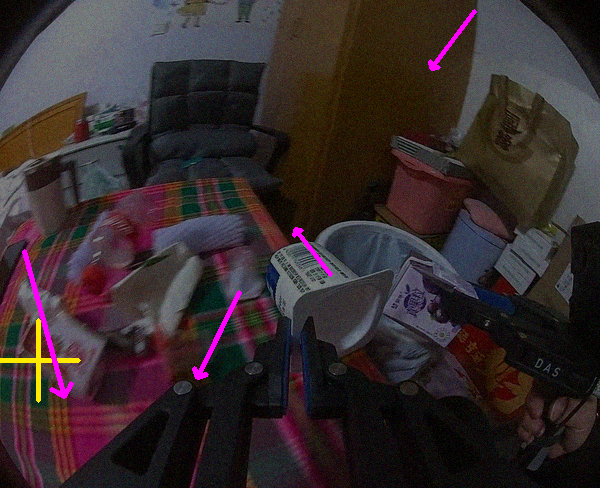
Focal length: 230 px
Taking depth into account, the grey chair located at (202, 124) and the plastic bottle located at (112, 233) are 28.5 inches apart.
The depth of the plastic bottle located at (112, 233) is 7.4 inches.
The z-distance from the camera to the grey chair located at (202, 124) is 27.5 inches.
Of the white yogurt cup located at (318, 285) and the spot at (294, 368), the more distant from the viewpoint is the spot at (294, 368).
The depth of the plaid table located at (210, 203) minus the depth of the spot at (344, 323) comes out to 9.5 inches.
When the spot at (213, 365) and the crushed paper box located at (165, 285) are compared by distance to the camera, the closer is the spot at (213, 365).
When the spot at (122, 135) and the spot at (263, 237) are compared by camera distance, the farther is the spot at (122, 135).
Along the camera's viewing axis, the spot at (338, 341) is 5.3 inches out.
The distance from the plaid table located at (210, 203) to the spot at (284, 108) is 25.3 inches.
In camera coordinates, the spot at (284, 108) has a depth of 29.8 inches.
